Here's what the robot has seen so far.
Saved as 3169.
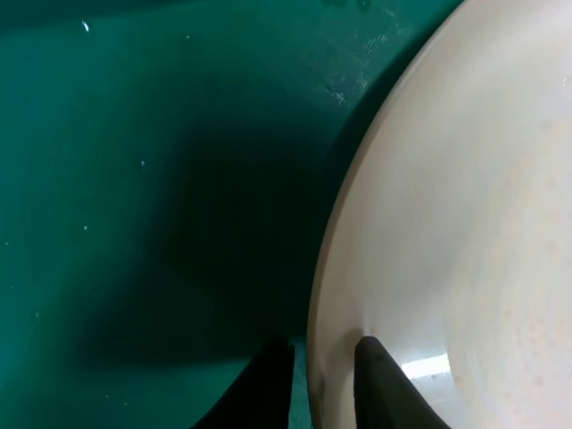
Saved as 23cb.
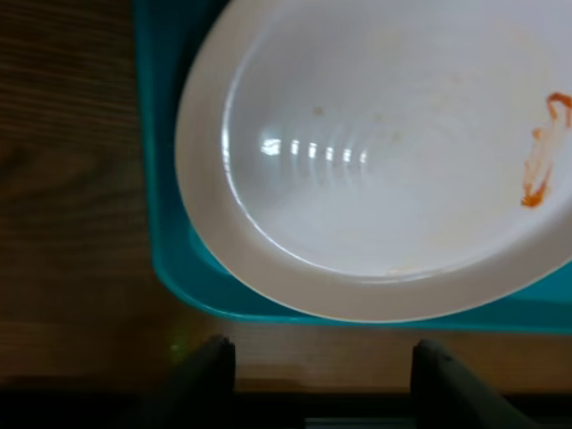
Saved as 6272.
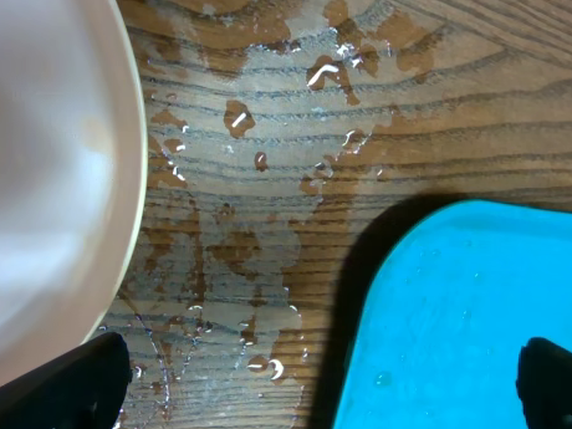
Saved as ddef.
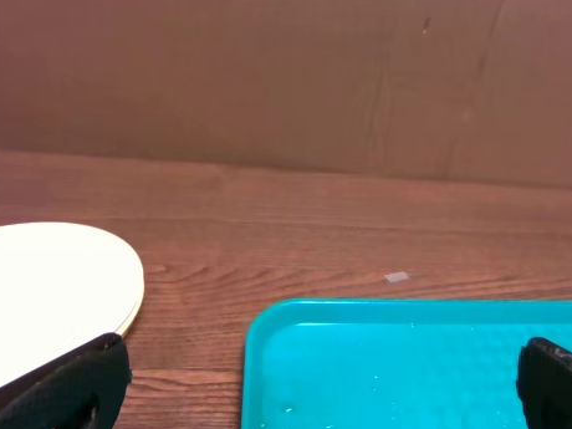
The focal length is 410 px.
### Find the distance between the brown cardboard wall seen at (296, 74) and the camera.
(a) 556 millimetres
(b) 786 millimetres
a

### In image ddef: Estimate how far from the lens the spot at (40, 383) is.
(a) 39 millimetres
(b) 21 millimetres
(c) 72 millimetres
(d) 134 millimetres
c

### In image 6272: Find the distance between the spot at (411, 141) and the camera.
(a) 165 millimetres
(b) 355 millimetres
a

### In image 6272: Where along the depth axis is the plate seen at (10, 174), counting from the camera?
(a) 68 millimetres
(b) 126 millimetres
b

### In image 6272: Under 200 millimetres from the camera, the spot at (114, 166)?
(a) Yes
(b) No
a

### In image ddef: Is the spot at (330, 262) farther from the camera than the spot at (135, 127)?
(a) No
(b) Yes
a

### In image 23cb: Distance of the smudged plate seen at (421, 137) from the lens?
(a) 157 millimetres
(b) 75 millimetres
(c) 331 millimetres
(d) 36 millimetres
a

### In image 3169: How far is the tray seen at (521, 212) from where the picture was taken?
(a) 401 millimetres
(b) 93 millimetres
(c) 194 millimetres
b

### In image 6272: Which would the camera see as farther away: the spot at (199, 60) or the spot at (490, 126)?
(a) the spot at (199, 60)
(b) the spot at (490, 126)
b

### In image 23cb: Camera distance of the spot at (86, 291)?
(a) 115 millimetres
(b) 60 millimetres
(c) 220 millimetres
c

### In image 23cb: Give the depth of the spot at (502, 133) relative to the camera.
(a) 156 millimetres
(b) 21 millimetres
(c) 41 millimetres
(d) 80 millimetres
a

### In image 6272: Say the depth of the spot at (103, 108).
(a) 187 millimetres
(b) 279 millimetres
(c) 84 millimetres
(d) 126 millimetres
d

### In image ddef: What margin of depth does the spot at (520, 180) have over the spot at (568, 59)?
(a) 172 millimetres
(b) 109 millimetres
b

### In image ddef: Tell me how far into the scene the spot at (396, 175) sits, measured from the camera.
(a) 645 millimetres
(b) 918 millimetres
a

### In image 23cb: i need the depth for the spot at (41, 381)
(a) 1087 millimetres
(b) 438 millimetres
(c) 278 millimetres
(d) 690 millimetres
c

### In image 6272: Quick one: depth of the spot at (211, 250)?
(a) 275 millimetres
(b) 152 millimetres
b

